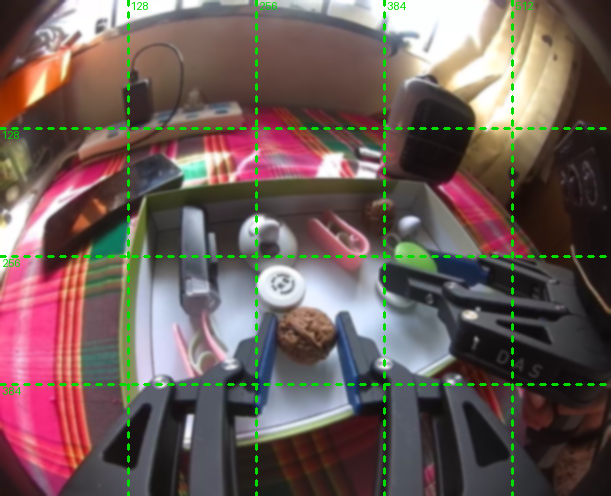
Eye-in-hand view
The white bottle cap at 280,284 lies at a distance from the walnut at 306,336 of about 34 millimeters.
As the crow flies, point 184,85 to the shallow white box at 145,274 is 404 millimeters.
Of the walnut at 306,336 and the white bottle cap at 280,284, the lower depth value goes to the walnut.
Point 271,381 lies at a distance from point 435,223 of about 190 millimeters.
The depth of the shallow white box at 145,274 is 116 millimeters.
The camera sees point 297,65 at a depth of 340 millimeters.
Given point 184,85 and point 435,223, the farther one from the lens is point 184,85.
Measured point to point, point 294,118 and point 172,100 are 243 millimeters apart.
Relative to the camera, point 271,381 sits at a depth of 109 millimeters.
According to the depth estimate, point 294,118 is 347 millimeters from the camera.
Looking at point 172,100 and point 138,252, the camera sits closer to point 138,252.
